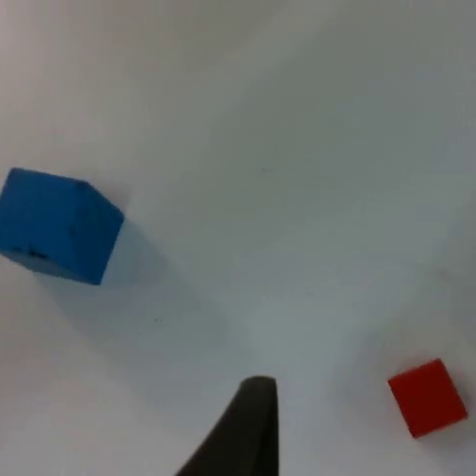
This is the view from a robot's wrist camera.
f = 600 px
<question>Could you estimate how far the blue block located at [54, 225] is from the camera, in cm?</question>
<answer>Close to 32.7cm.</answer>
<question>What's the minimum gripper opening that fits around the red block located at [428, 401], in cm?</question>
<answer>Close to 2.8cm.</answer>
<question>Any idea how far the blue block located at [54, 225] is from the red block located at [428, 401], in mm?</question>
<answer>Estimated: 216mm.</answer>
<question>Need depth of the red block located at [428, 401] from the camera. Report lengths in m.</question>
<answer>Its depth is about 0.296m.</answer>
